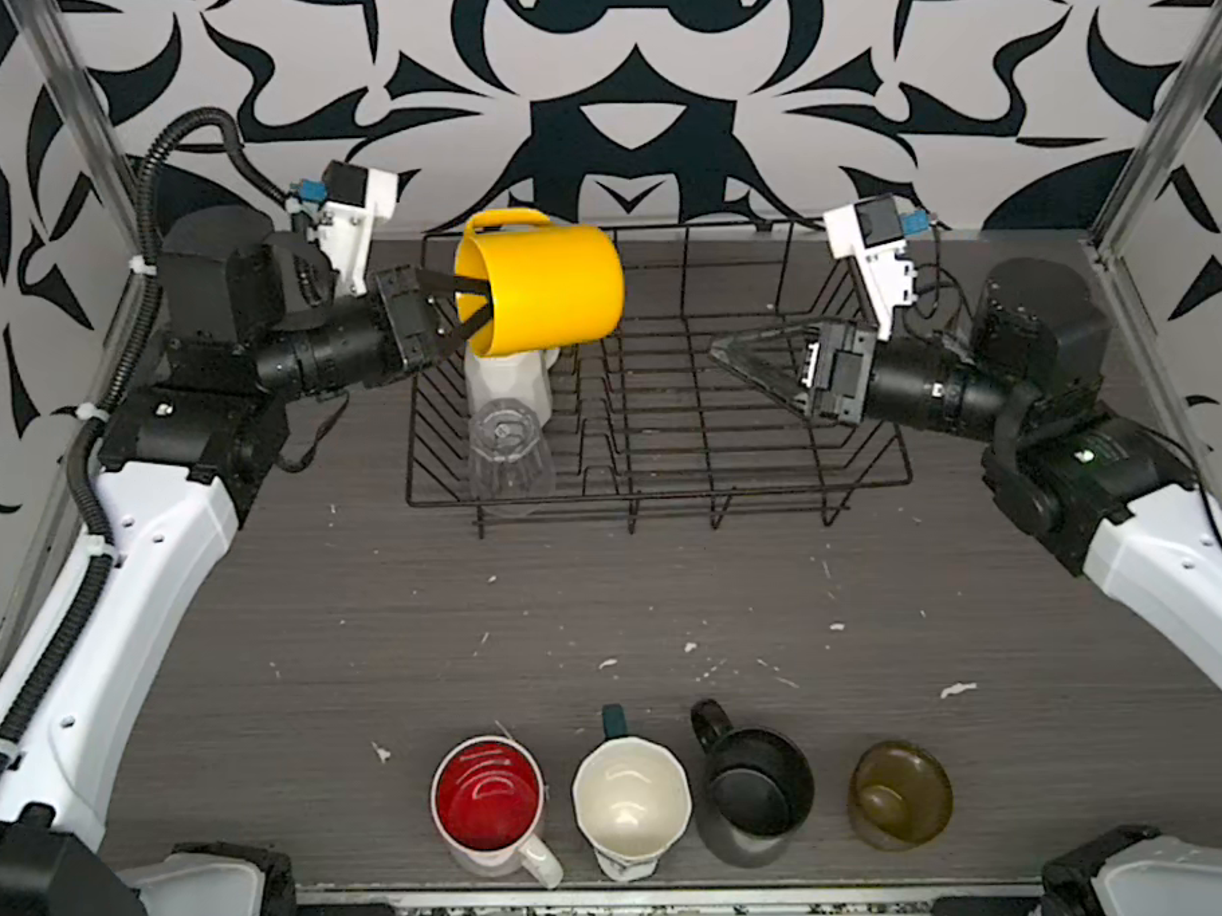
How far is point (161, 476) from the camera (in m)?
0.523
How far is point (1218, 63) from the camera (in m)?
1.057
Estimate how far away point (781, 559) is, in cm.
96.5
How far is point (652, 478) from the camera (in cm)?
99.5
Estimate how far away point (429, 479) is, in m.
0.935
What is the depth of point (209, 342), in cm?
57.3
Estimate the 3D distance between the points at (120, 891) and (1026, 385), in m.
0.524
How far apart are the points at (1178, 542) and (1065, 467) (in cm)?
6.6
